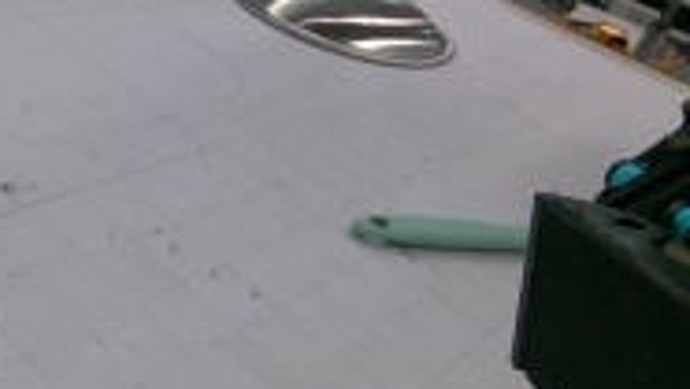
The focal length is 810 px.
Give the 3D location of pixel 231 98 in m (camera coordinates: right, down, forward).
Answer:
(-0.052, -0.044, 0.366)

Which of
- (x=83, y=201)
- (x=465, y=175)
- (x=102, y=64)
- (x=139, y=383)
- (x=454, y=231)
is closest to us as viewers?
(x=139, y=383)

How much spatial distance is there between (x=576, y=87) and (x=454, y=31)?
0.085 metres

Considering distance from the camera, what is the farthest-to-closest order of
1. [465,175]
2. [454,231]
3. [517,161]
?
[517,161]
[465,175]
[454,231]

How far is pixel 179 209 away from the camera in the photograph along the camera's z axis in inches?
10.81

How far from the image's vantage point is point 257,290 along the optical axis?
253 millimetres

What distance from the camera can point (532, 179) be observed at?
401mm

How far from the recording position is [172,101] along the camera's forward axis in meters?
0.341

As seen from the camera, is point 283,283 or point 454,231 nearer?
point 283,283

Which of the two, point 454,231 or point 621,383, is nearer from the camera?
point 621,383

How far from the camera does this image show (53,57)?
0.340 meters

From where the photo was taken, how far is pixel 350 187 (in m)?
0.332

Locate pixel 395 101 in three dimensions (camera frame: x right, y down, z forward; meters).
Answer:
(0.023, -0.047, 0.426)

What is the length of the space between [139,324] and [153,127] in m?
0.118

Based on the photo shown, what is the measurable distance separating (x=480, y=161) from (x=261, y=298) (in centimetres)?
17.7

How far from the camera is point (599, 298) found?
0.308ft

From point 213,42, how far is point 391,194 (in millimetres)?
138

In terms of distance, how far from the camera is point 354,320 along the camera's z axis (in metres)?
0.259

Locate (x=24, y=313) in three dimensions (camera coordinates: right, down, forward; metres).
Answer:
(-0.087, 0.032, 0.206)

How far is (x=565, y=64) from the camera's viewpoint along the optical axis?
587mm

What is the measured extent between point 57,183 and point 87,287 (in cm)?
5.4

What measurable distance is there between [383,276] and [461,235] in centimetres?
4.6

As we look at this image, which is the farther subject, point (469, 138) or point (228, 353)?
point (469, 138)
